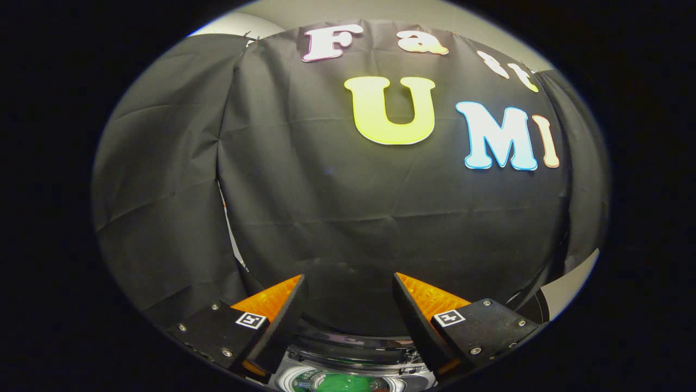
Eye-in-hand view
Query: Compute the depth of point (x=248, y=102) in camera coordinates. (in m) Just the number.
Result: 0.465
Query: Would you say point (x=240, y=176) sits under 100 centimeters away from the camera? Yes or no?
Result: Yes
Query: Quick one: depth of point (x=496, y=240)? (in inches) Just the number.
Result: 21.4
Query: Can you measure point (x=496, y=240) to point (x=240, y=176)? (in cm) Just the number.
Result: 100.5
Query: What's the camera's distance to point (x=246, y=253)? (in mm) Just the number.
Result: 554
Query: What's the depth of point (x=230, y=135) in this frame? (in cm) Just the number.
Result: 47.0
